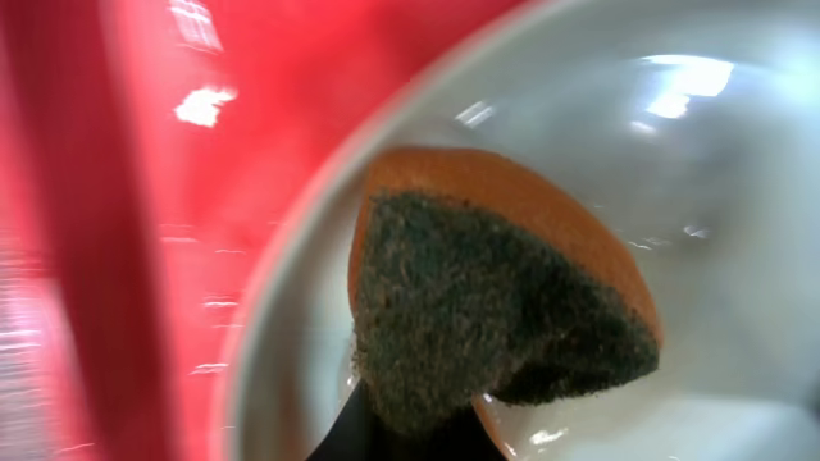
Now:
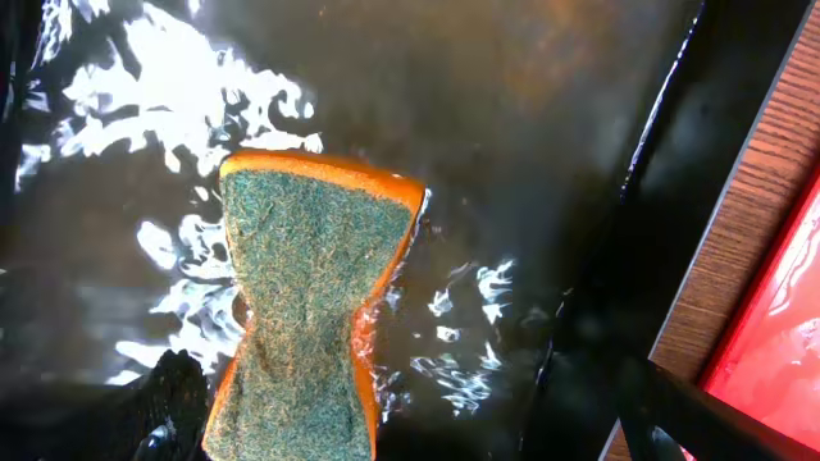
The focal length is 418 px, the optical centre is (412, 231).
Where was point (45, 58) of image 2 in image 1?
out of view
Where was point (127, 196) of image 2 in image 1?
out of view
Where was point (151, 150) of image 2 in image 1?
out of view
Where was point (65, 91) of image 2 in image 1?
out of view
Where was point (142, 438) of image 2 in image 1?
on the gripper
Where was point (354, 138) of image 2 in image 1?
out of view
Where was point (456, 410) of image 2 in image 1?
out of view
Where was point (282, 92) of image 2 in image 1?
out of view
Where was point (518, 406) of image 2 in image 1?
out of view
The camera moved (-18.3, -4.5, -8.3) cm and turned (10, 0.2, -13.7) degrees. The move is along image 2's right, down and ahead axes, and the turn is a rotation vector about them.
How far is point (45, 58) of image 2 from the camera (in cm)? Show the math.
In image 1: out of view, so can't triangulate
Depth ~ 11.8 cm
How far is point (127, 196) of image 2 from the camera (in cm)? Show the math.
In image 1: out of view, so can't triangulate
Depth ~ 12.9 cm
